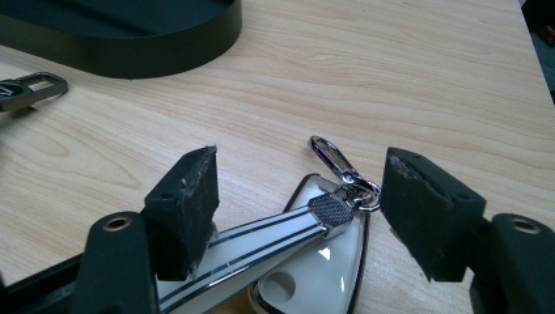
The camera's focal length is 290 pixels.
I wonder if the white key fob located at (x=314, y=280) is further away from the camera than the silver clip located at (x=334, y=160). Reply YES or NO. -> NO.
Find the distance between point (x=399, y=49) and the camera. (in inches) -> 10
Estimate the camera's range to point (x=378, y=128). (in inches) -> 7
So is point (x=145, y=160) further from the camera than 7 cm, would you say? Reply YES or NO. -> YES.
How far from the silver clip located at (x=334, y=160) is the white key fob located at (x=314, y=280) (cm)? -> 7
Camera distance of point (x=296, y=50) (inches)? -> 9
